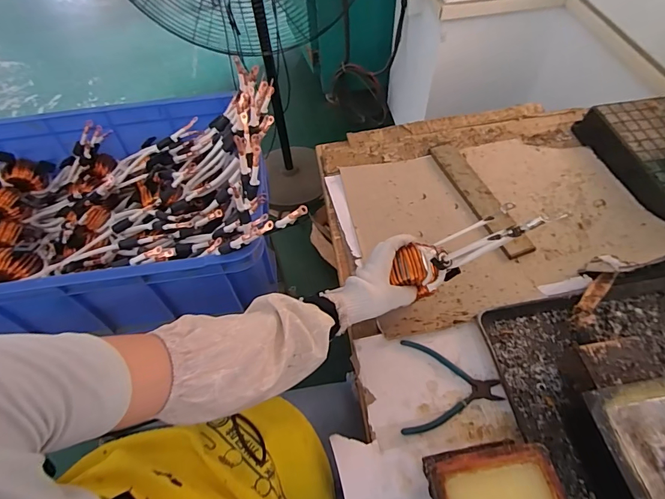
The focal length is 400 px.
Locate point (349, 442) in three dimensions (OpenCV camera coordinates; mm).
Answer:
(22, 251, 519)

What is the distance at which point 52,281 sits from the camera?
1.897 ft

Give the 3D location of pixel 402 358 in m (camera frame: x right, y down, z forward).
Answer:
(0.104, 0.162, 0.588)

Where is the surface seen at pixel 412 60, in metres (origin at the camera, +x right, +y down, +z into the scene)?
(0.352, -0.831, 1.756)

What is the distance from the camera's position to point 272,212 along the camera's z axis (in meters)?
1.887

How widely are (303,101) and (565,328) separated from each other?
7.108 ft

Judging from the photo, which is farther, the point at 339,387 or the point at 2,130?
the point at 2,130

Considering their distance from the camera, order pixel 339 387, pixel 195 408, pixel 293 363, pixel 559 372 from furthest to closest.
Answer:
pixel 339 387, pixel 559 372, pixel 293 363, pixel 195 408

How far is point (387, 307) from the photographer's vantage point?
561 millimetres

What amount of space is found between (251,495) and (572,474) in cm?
39.9

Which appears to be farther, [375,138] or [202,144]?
[375,138]

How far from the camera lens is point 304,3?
50.98 inches

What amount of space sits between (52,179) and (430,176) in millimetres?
843

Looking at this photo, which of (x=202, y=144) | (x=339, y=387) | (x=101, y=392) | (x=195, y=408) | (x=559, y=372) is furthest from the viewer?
(x=202, y=144)

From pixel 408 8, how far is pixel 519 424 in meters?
1.435

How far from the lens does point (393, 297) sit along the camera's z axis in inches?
22.20

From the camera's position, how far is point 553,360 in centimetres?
57.8

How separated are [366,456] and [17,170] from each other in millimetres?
905

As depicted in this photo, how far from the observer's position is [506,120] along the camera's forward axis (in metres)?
0.910

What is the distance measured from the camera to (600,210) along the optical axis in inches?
29.53

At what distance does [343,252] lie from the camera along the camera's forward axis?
0.744 metres

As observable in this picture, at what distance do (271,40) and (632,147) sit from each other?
114.7 centimetres

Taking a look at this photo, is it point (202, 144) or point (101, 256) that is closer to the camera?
point (101, 256)
